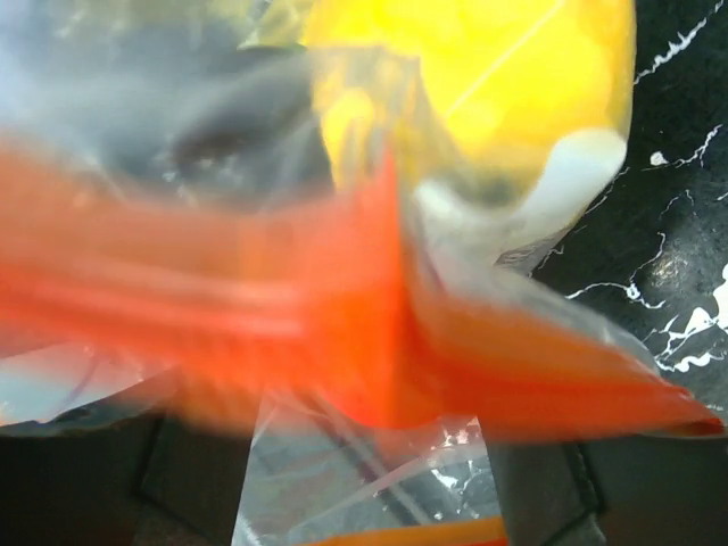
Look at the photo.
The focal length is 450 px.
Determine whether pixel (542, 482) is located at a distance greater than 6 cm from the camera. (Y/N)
Y
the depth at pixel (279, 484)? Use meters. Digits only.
0.318
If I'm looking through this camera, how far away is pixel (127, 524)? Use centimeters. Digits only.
6.9
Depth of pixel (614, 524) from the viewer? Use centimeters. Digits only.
6.5
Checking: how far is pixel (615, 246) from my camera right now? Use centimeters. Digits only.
19.8
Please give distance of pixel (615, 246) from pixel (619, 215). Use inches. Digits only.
0.5
